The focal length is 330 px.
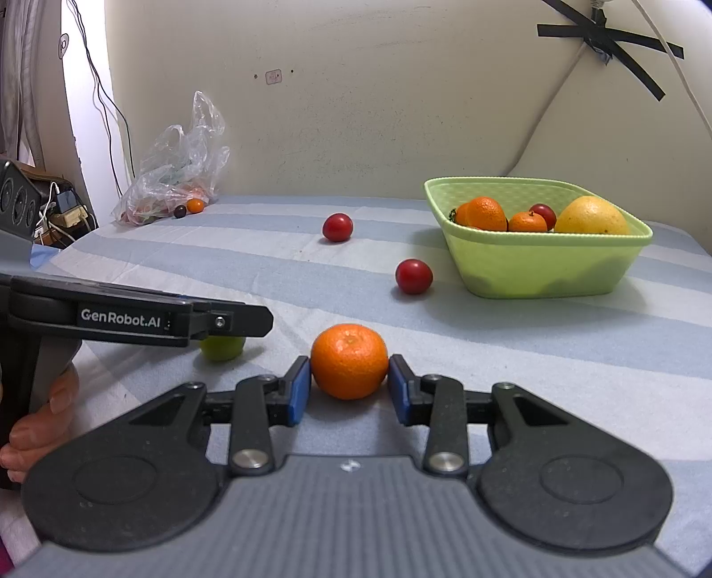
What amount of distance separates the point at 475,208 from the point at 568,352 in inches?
5.61

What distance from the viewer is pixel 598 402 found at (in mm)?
120

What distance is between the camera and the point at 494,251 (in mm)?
180

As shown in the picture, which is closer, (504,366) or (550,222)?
(504,366)

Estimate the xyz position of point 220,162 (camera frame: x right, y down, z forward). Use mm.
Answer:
(-243, -234, 563)

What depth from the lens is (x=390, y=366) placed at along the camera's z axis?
0.422ft

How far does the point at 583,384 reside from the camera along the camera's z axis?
0.432 ft

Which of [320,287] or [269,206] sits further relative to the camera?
[269,206]

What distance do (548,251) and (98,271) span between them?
0.510 m

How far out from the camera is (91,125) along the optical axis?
62.8 centimetres

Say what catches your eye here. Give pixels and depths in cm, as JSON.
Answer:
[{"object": "green basket", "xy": [552, 271], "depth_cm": 18.2}, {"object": "mandarin", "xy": [349, 367], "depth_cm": 12.4}, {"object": "striped cloth", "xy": [556, 356], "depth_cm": 15.4}]

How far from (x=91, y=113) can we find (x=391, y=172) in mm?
854

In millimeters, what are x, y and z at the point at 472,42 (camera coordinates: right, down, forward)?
(165, -321, 327)

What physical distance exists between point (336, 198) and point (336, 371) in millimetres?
414

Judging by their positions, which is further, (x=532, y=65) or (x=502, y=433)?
(x=532, y=65)

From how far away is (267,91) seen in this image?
1.596 ft

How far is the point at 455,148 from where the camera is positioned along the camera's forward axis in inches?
16.49

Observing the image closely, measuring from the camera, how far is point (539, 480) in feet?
0.149
